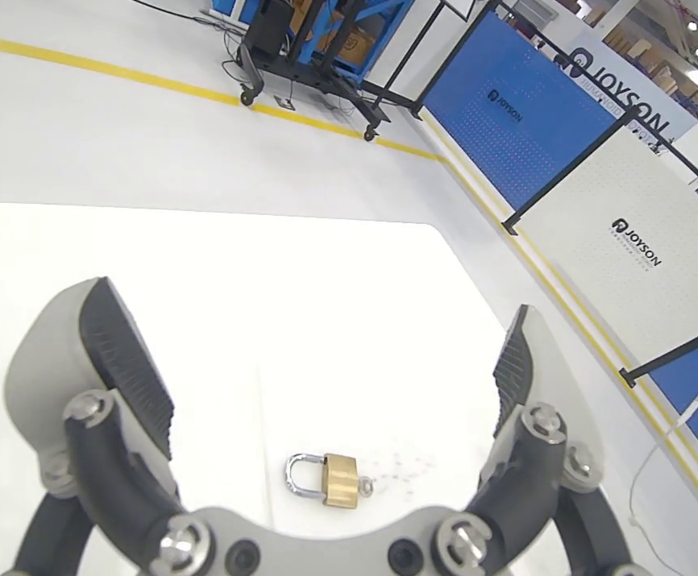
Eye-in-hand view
Input: Depth reading at point 55,0? Report lengths in m. Digits only.
Output: 1.71
Input: Looking at this photo, what's the depth of point 173,205? Report lengths in m. Digits only.
Output: 1.39
Input: Estimate how far point 173,205 lies from point 267,397 in the physical scene. Report lengths in m. Digits only.
Output: 1.23
Input: Which is nearest the camera out of point 246,482 and point 613,132?
Output: point 246,482
